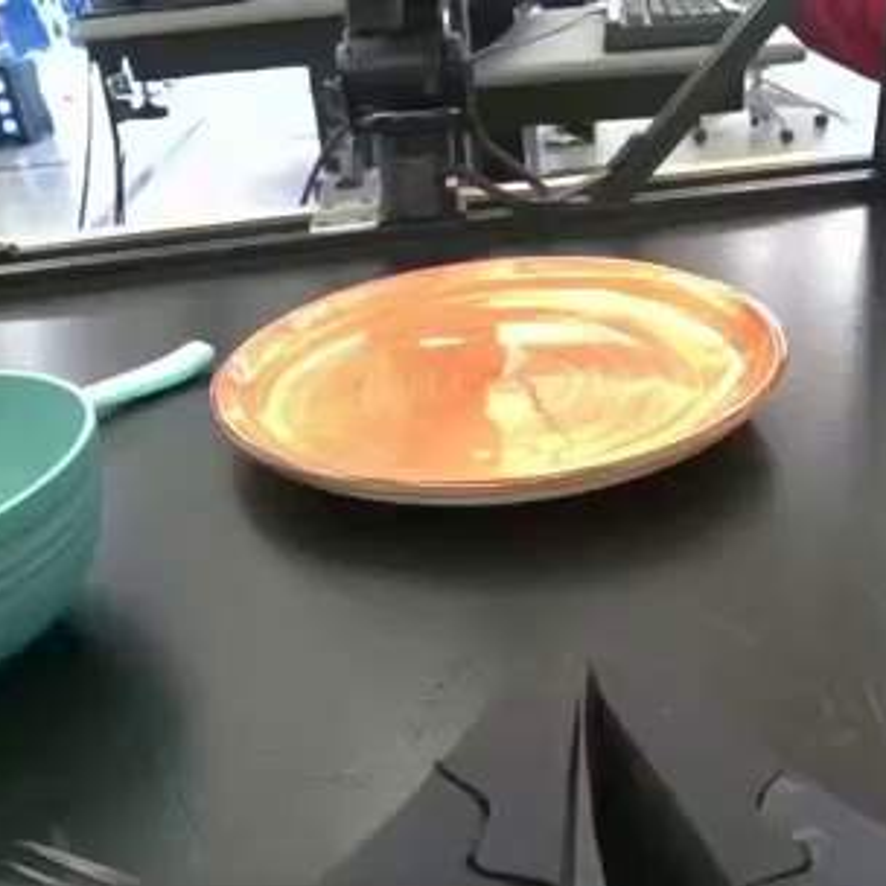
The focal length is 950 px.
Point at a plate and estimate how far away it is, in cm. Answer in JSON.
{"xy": [499, 380], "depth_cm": 47.7}
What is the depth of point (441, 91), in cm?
65.3
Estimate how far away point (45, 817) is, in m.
0.276
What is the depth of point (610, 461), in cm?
35.8
